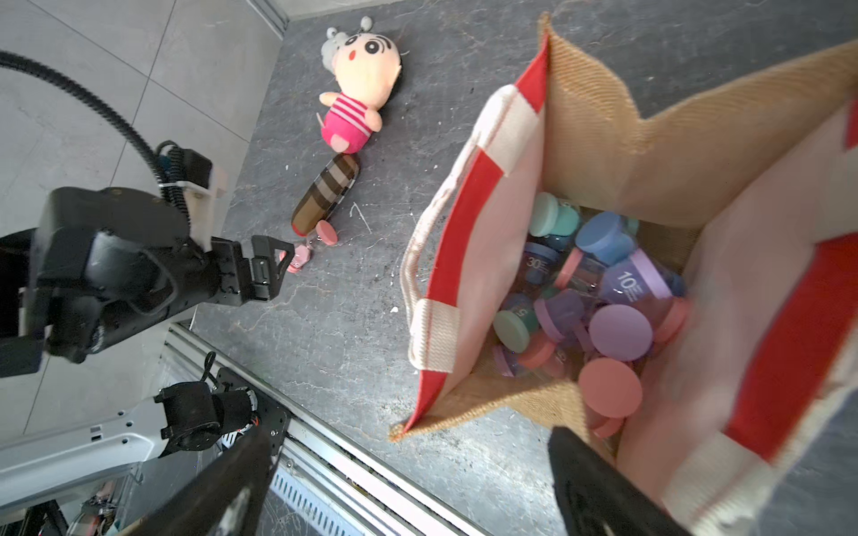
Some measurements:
my fingertips and the canvas bag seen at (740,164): how far apart (inches)? Tell me briefly. Answer: Around 9.3 inches to the canvas bag.
